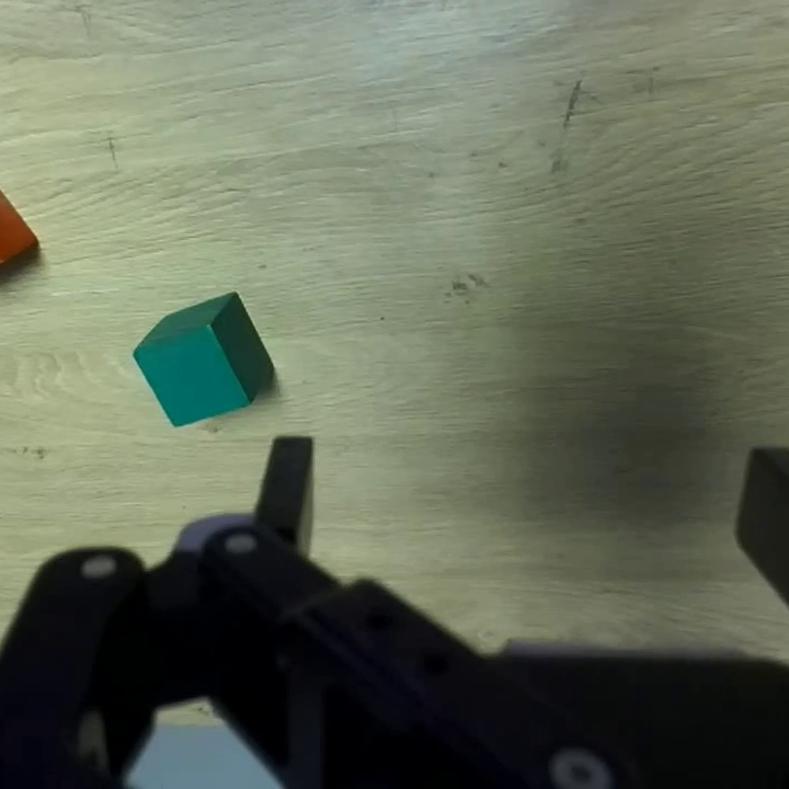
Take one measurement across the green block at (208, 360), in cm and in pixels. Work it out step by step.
Real span ≈ 6.6 cm
Opposite edges: (152, 388), (259, 335)
Span in the image = √((259 - 152)² + (388 - 335)²) = 119 px
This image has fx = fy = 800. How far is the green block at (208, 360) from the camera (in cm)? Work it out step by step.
Distance = focal length · real span / span in the image = 800 · 6.6 / 119 = 44.4 cm
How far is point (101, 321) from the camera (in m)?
0.472
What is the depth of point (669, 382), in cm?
44.3
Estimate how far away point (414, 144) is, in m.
0.400
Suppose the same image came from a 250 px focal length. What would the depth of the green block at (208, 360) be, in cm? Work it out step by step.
Distance = focal length · real span / span in the image = 250 · 6.6 / 119 = 13.9 cm
